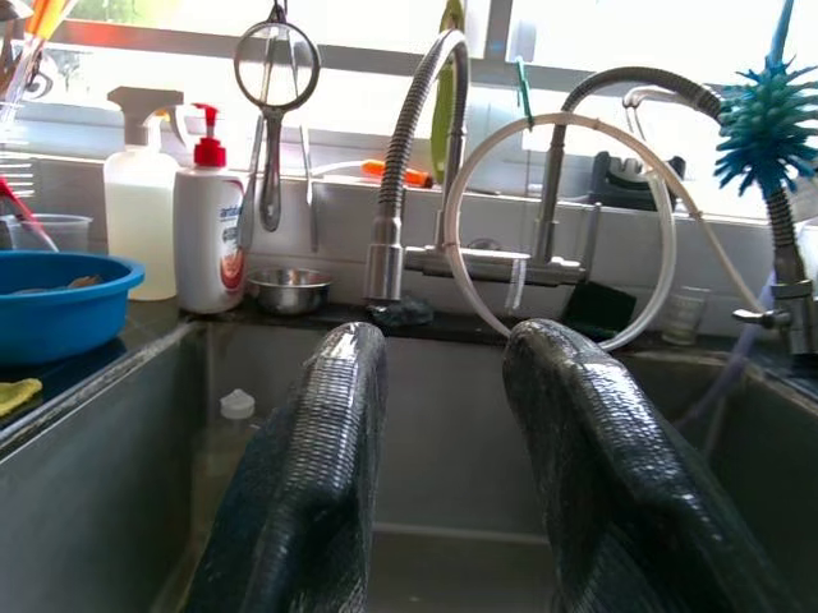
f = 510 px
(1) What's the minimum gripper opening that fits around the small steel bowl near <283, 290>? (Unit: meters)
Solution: The span of the small steel bowl near <283, 290> from edge to edge is 0.082m.
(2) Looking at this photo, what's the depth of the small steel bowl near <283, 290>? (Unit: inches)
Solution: The range from the camera to the small steel bowl near <283, 290> is 19.4in.
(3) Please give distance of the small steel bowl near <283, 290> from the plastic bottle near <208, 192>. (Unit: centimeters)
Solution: The estimated distance from the plastic bottle near <208, 192> to the small steel bowl near <283, 290> is 11.2cm.
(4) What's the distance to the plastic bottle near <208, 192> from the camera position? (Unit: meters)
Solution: The plastic bottle near <208, 192> is at a depth of 0.459m.
